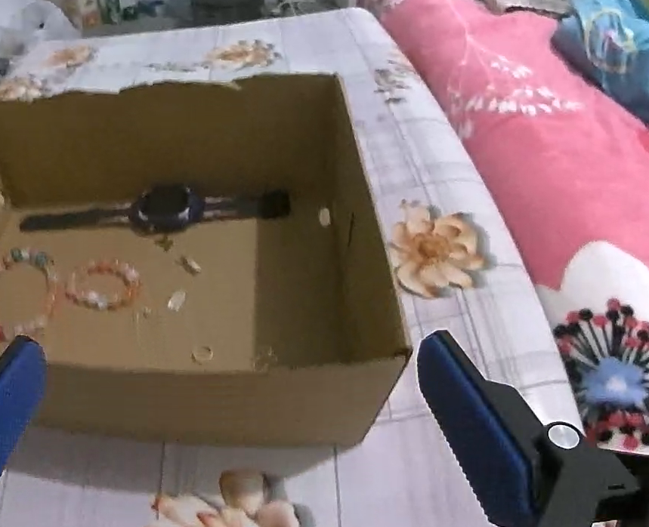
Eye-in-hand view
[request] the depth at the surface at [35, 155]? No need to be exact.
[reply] 32 centimetres
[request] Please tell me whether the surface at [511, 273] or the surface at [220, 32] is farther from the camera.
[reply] the surface at [220, 32]
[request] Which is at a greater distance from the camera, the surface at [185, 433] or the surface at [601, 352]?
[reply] the surface at [601, 352]
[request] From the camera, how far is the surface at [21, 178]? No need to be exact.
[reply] 33 centimetres
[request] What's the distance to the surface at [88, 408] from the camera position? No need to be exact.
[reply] 20 centimetres
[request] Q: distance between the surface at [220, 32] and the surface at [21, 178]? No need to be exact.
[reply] 42 centimetres
